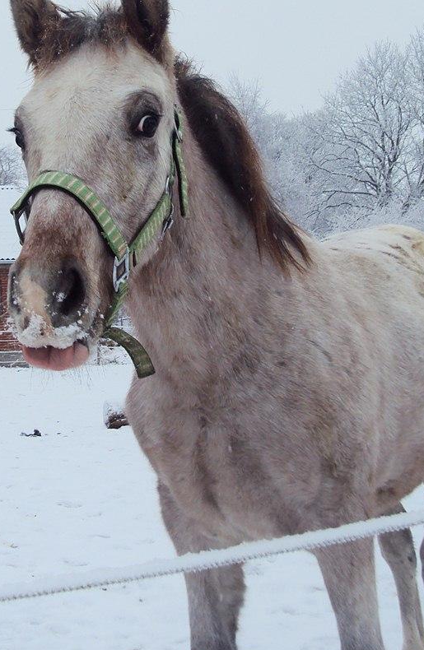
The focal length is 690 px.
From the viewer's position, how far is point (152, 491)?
723cm

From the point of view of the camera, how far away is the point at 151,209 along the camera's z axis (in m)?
1.99

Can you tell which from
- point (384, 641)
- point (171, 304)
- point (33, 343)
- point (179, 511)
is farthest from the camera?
point (384, 641)

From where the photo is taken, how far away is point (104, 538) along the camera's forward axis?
5.95m

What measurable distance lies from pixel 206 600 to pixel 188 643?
6.04ft

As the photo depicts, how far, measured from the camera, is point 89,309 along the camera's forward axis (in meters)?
1.71

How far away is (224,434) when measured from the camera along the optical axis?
2257 mm

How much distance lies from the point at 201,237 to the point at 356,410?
0.78 m

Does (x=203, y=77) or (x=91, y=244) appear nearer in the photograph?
(x=91, y=244)

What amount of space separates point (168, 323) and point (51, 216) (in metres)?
0.67

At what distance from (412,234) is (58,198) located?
9.48 feet

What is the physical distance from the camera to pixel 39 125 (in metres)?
1.90

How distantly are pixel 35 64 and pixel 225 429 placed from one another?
1347 millimetres

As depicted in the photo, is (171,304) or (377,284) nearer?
(171,304)

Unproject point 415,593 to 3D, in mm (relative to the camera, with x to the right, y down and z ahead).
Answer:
(1087, 1437, 3787)

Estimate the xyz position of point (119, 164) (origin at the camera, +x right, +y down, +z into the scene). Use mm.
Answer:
(-254, -442, 1883)

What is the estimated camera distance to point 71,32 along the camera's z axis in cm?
207

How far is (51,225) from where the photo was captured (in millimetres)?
1685

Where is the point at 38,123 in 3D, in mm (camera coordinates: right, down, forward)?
(-488, -568, 1905)

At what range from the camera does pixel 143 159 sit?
6.41 ft

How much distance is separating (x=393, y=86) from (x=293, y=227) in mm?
24051

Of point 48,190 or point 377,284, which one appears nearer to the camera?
point 48,190

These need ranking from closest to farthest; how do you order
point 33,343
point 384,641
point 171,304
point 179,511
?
point 33,343
point 171,304
point 179,511
point 384,641
